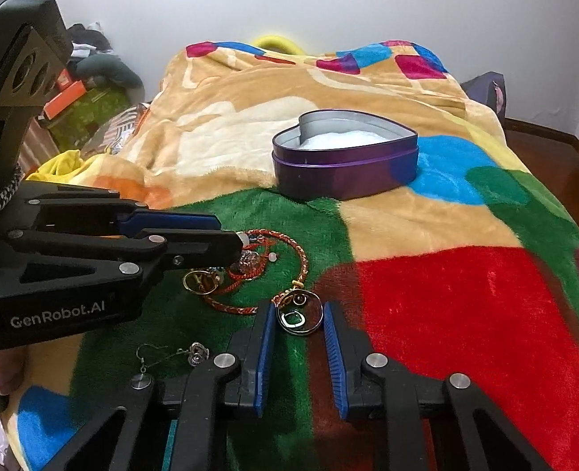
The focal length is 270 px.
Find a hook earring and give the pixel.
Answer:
[198,354]

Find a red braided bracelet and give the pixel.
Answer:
[260, 276]

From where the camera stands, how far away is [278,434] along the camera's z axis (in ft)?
0.275

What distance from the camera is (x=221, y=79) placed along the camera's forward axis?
1.214 feet

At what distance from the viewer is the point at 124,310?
0.242 ft

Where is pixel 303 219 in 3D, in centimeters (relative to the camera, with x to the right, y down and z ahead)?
(0.9, -1.0, 16.5)

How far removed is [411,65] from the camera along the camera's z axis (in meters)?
0.527

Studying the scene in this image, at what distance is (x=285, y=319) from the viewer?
0.122 metres

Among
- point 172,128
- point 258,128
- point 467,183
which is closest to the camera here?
point 467,183

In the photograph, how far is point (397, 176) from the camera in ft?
0.559

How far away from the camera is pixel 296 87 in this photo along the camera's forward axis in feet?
1.028

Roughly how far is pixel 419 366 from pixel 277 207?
0.127 m

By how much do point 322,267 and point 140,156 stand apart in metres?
0.253

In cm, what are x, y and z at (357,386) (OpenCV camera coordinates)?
(2.0, 4.4, 7.0)

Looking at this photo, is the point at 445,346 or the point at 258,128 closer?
the point at 445,346

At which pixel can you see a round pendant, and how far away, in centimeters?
[298,319], 12.1 centimeters

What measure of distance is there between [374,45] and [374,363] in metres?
0.789

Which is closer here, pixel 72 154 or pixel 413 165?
pixel 413 165

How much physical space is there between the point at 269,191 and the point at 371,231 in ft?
0.272

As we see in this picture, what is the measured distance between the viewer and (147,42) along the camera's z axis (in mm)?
1192
